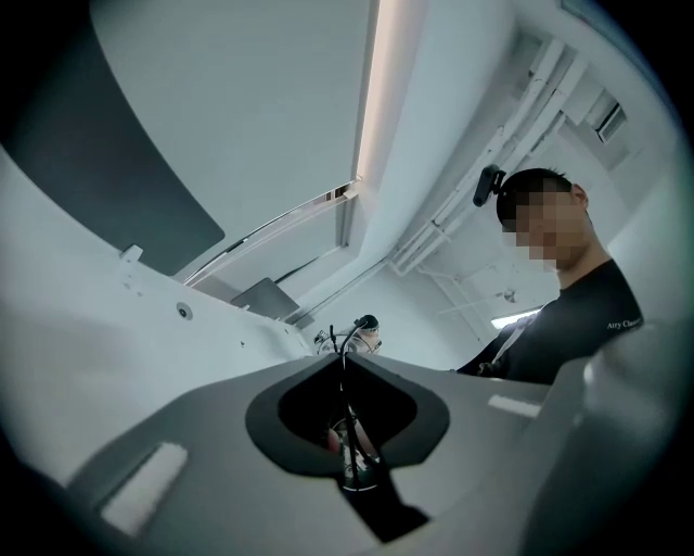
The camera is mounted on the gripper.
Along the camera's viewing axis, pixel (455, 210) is 4.6 ft out.
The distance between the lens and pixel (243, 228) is 2.2 ft.
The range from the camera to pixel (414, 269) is 8.5 ft.
